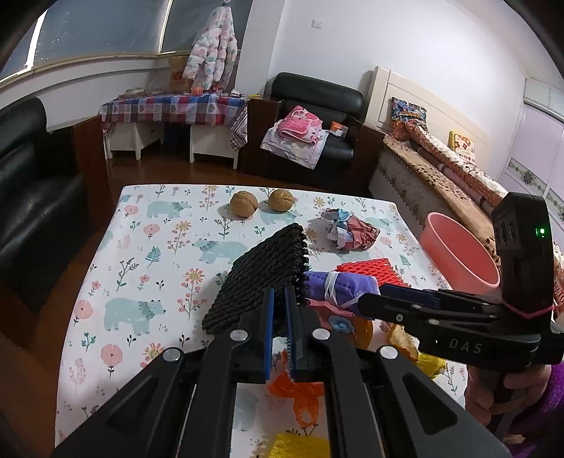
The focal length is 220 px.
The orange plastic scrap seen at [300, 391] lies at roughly 5 inches from the camera.
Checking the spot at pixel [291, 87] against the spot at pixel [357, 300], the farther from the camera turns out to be the spot at pixel [291, 87].
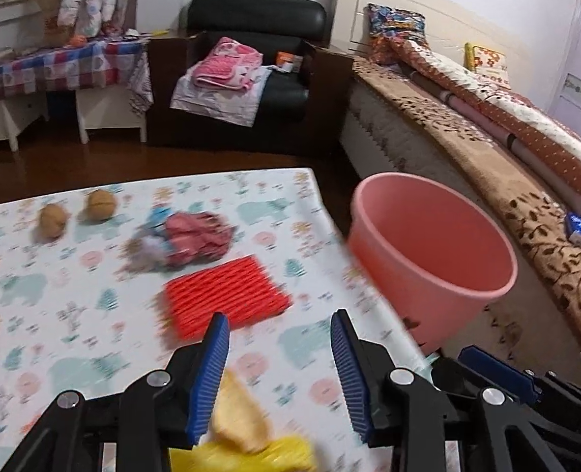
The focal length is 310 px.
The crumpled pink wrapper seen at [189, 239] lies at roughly 11 inches from the camera.
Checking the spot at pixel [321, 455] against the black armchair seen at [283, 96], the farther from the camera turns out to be the black armchair seen at [283, 96].
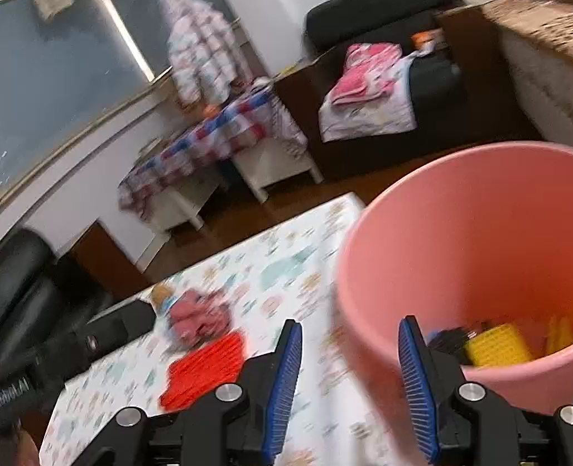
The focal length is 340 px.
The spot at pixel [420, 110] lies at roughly 47 inches from the camera.
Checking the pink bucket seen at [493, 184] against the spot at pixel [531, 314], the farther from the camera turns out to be the spot at pixel [531, 314].
